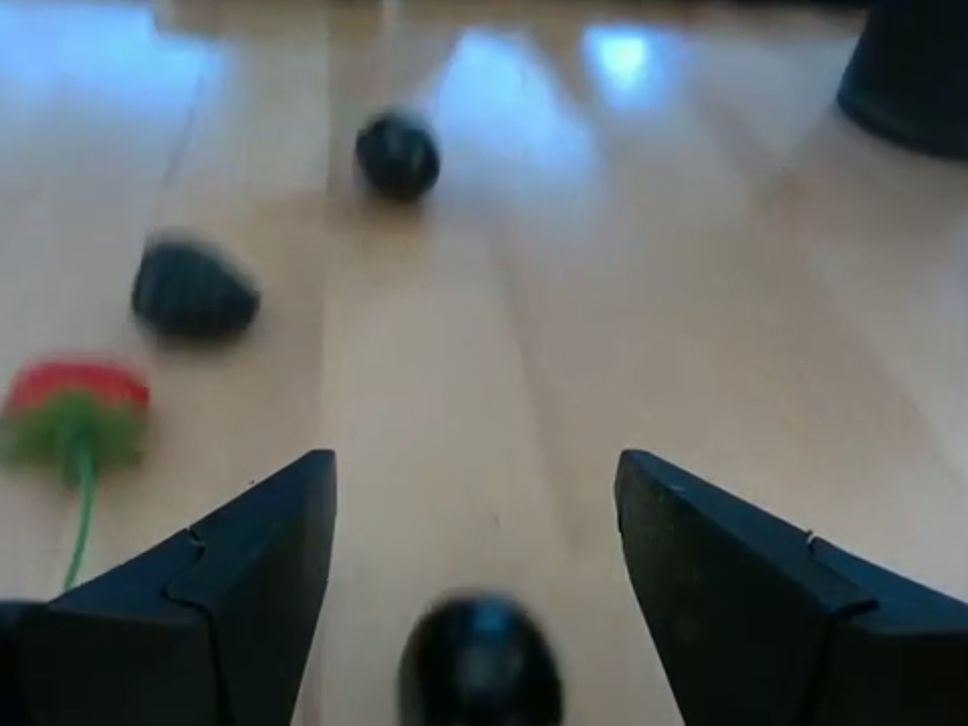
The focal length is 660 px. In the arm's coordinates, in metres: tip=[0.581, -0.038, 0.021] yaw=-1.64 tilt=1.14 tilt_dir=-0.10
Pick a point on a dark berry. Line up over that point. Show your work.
Dark berry: at (476, 660)
Going straight down, the gripper lands at: (464, 554)
Offset right in the image ~ -0.002 m
Offset up in the image ~ -0.027 m
Image right, in the arm's axes = (cos(yaw), sin(yaw)) = (cos(-1.64), sin(-1.64)) = (-0.069, -0.998)
Image up, in the arm's axes = (-sin(yaw), cos(yaw)) = (0.998, -0.069)
Move = offset right * image right + offset up * image up = -0.002 * (-0.069, -0.998) + (-0.027) * (0.998, -0.069) = (-0.027, 0.004) m
Goal = tip + move = (0.581, -0.038) + (-0.027, 0.004) = (0.554, -0.034) m
Distance to move = sqrt((-0.027)**2 + 0.004**2) = 0.027 m
Lined up to begin with (within 0.02 m)? 0.027 >= 0.02, so no
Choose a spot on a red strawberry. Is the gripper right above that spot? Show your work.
Red strawberry: at (69, 406)
Going straight down, the gripper lands at: (464, 554)
Offset right in the image ~ -0.076 m
Offset up in the image ~ 0.017 m
Image right, in the arm's axes = (cos(yaw), sin(yaw)) = (cos(-1.64), sin(-1.64)) = (-0.069, -0.998)
Image up, in the arm's axes = (-sin(yaw), cos(yaw)) = (0.998, -0.069)
Move = offset right * image right + offset up * image up = -0.076 * (-0.069, -0.998) + 0.017 * (0.998, -0.069) = (0.022, 0.075) m
Goal = tip + move = (0.581, -0.038) + (0.022, 0.075) = (0.603, 0.037) m
Distance to move = sqrt(0.022**2 + 0.075**2) = 0.078 m
Lined up (within 0.02 m)? 0.078 >= 0.02, so no
